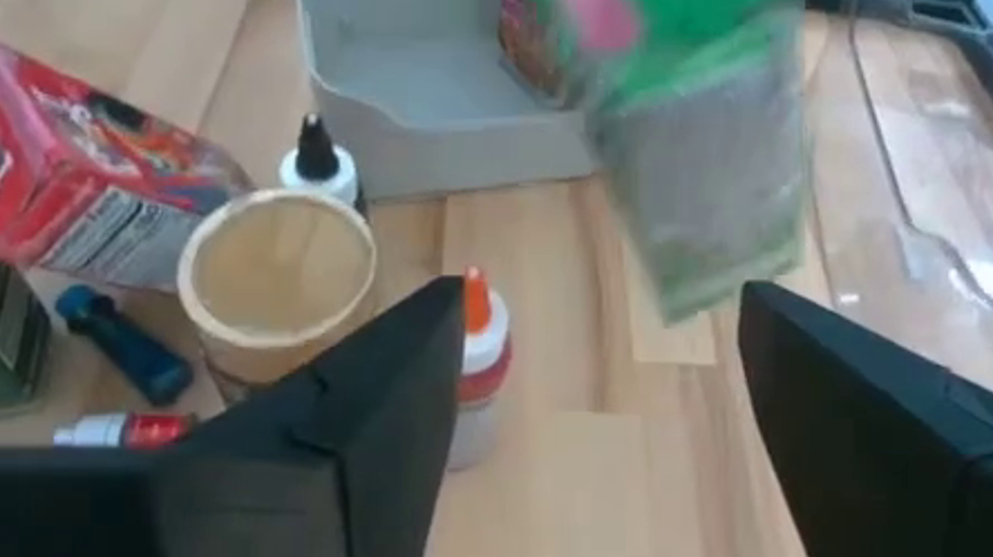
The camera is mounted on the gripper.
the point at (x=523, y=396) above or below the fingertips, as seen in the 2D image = below
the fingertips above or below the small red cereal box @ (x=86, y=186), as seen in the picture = below
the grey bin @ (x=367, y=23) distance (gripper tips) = 364 millimetres
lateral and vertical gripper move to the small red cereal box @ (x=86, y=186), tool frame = left by 156 millimetres; down by 26 millimetres
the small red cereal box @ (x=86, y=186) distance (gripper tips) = 196 millimetres
